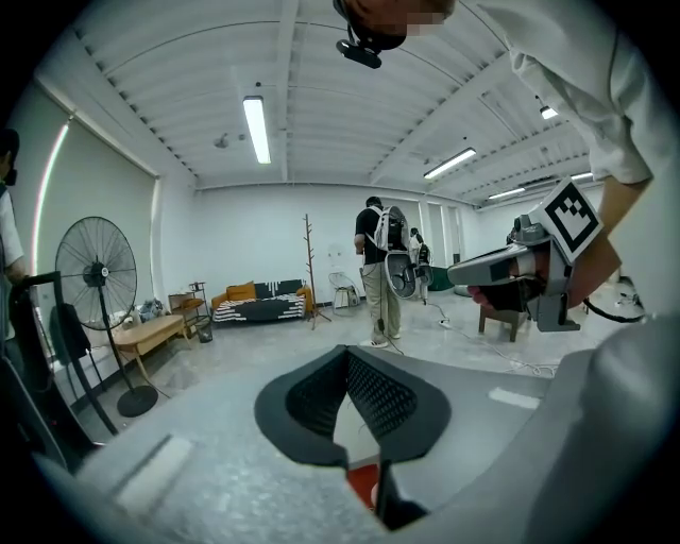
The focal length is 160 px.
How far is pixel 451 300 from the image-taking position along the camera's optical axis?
9.357 feet

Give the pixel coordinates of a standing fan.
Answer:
[99, 282]

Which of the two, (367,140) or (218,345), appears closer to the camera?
(218,345)

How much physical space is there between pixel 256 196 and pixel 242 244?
3.384 ft

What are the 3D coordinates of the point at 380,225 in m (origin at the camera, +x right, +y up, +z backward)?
(0.375, 0.422, -1.488)

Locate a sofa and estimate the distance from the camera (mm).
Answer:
[260, 303], 2420 mm

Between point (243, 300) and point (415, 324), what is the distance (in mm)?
2878

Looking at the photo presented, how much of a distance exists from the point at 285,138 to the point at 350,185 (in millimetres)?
1950

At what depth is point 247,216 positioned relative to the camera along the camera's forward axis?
2.82m

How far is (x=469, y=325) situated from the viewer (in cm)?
170.7

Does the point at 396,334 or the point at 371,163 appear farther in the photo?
the point at 371,163

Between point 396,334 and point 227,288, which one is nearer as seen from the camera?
point 396,334

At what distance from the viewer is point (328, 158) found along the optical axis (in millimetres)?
2581

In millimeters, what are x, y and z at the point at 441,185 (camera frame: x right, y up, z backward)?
(2533, 2150, -3431)

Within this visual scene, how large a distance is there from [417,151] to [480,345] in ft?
10.26

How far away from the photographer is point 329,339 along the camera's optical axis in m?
1.88

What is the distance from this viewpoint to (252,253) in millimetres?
2882

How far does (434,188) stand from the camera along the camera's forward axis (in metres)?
3.67

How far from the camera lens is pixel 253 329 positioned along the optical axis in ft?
7.29
